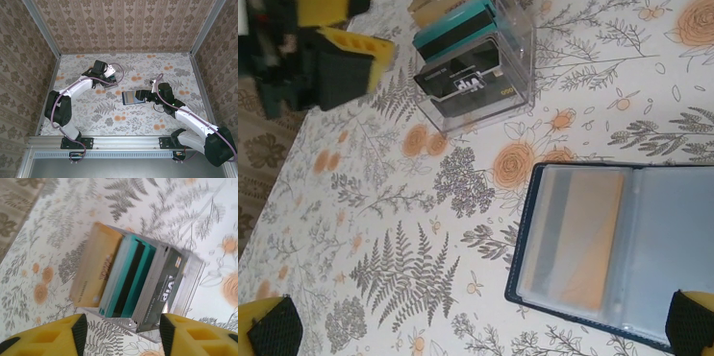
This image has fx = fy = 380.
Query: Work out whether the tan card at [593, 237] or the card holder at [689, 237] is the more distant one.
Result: the tan card
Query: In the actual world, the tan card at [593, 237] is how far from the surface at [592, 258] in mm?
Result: 13 mm
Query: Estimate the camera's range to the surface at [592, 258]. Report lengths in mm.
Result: 229 mm
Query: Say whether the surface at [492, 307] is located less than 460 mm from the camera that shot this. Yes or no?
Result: yes
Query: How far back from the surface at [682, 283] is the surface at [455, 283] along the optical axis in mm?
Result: 116 mm
